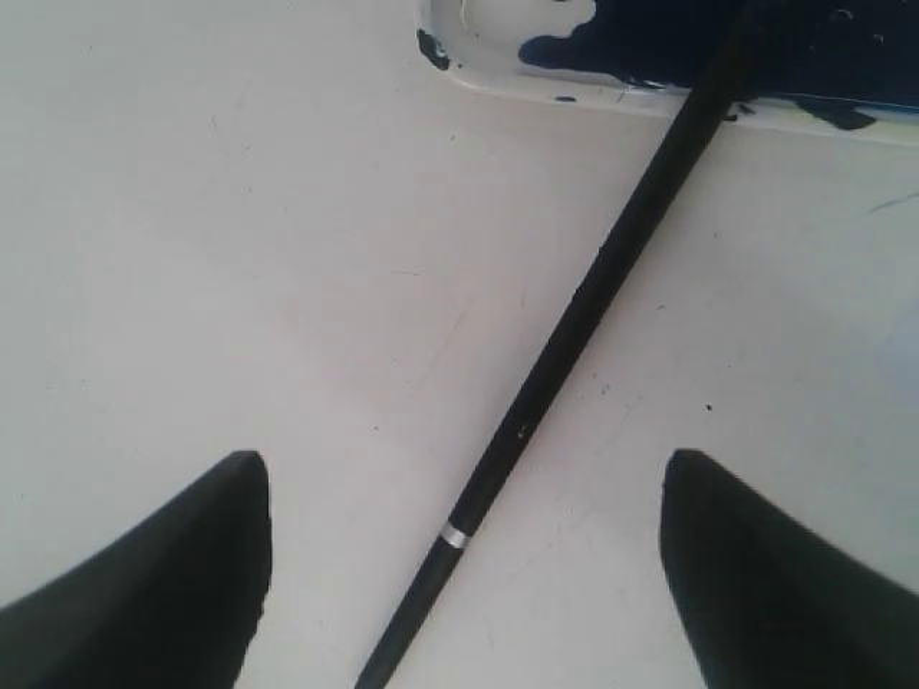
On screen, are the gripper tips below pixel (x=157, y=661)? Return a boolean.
false

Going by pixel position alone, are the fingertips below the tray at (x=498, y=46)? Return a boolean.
true

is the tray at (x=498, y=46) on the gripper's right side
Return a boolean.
true

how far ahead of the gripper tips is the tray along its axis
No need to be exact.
0.17 metres

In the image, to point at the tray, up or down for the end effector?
up

